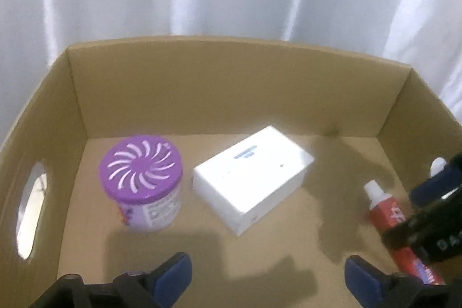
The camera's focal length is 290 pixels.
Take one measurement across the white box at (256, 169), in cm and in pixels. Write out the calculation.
True size ≈ 9.5 cm
Edges: (211, 206), (291, 141)
Size in the image = √((291 - 211)² + (206 - 141)²) = 103 px
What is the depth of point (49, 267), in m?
0.182
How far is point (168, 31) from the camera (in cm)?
32.5
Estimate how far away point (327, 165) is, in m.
0.321
